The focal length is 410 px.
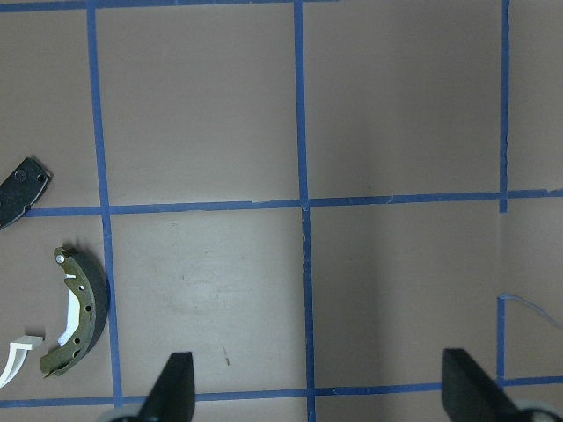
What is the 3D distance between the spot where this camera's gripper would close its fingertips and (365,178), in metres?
0.355

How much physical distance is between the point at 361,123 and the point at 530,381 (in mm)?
392

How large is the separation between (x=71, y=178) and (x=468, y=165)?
0.474 metres

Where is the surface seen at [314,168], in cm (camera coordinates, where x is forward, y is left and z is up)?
(48.8, -3.7, 5.3)

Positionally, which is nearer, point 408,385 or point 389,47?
point 389,47

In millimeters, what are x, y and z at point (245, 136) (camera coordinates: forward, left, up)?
(483, 45, 90)

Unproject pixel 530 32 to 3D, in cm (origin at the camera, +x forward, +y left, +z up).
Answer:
(48.0, -29.1, 21.4)

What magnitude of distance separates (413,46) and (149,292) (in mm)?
432

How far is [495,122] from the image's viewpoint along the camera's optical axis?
19.24 inches

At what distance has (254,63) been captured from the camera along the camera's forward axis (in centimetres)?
47.6

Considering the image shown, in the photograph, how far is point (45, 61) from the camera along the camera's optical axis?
470 mm

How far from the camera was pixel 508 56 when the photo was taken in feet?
1.582

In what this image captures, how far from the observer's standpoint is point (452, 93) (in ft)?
1.589

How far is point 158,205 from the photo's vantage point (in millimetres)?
488

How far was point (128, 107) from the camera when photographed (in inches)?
18.79

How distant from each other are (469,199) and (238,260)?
290mm

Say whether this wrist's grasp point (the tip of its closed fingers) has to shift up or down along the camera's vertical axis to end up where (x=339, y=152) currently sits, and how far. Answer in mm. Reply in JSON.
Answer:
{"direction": "up", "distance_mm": 129}

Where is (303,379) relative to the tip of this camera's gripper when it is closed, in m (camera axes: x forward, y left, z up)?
(0.350, -0.013, -0.151)

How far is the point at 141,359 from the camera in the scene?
50.4 centimetres

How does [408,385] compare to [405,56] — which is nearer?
[405,56]

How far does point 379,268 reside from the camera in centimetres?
50.1

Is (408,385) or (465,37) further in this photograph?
(408,385)

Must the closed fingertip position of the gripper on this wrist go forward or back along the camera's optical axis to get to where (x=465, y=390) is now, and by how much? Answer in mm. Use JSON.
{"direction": "back", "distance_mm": 34}

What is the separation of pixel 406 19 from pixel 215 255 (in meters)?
0.358

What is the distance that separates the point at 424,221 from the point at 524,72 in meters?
0.213
